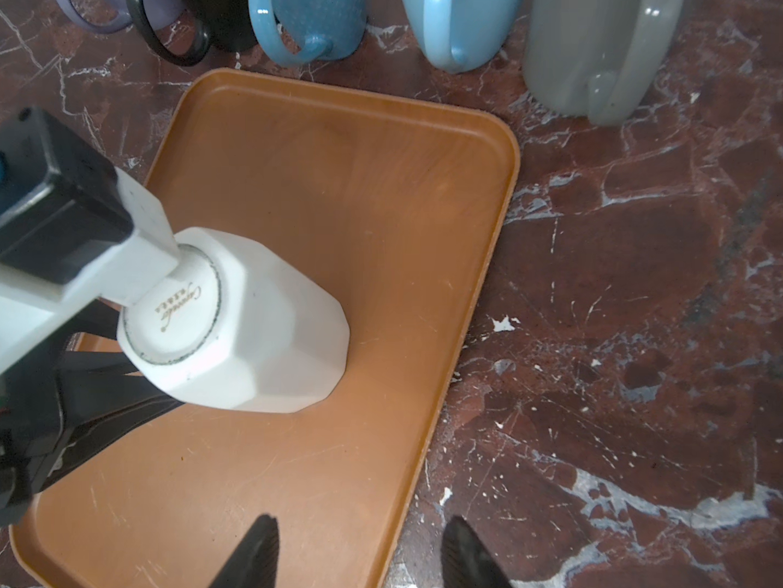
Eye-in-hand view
Which direction along the image's vertical axis must the gripper shift to point at the orange tray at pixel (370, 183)?
Up.
How far past the fingertips, in the pointing direction, is the orange tray?
0.209 meters.
What lateral offset do the fingertips have to make up to be aligned with the orange tray?
0.014 meters right.
Gripper needs to go left or right to reach the mug at pixel (322, 17)?
Left.
How much does the wrist need to advance for the fingertips to be even with the mug at pixel (322, 17)?
0.241 meters.
